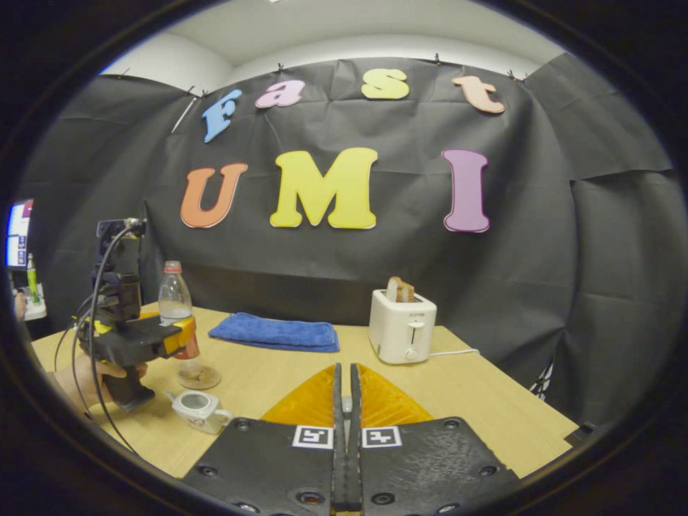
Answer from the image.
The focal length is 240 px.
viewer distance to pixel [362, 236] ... 0.727 m.
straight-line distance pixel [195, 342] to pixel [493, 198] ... 0.859 m.
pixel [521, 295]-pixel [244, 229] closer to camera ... Pixel [521, 295].
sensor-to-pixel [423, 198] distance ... 0.668 m.
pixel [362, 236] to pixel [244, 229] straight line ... 0.436 m.
